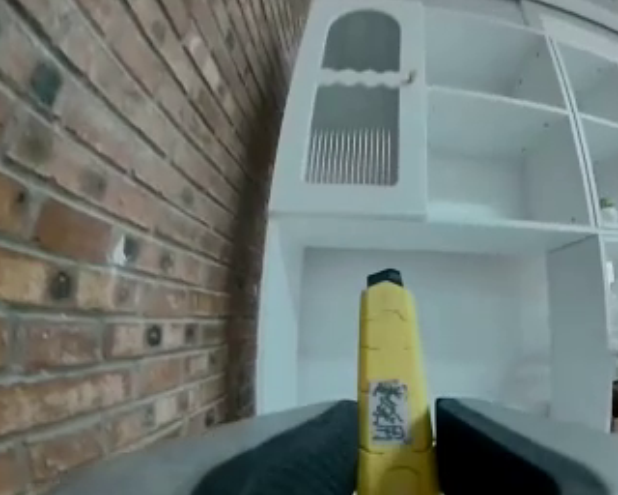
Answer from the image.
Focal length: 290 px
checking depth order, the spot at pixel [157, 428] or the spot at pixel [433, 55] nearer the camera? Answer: the spot at pixel [157, 428]
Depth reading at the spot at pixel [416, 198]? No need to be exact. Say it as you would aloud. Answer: fifty-one centimetres
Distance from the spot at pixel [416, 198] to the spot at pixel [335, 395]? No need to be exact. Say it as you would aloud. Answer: fifty-eight centimetres
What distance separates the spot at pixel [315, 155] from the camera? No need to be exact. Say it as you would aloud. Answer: fifty-eight centimetres
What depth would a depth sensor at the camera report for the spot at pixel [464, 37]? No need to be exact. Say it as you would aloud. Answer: sixty-eight centimetres
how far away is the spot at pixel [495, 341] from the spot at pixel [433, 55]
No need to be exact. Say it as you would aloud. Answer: ninety-two centimetres
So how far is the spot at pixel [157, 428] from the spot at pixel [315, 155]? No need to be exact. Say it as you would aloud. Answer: fifty-five centimetres
